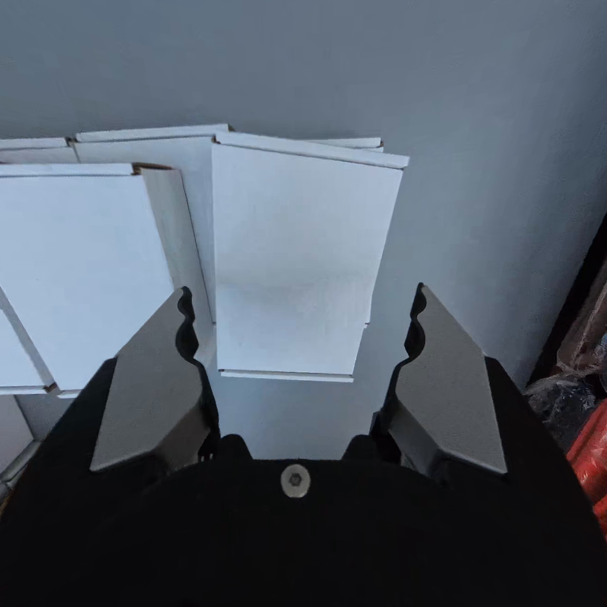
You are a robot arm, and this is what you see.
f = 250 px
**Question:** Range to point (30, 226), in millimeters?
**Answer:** Maybe 146 mm.

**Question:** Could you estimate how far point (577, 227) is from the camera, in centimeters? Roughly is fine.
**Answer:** Approximately 26 cm.

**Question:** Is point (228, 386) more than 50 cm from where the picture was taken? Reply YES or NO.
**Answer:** NO

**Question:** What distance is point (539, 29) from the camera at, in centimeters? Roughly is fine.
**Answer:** The camera is 20 cm from point (539, 29).

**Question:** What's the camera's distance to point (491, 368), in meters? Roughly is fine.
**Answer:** Maybe 0.08 m.

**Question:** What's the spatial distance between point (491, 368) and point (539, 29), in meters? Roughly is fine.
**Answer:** It comes to 0.29 m.

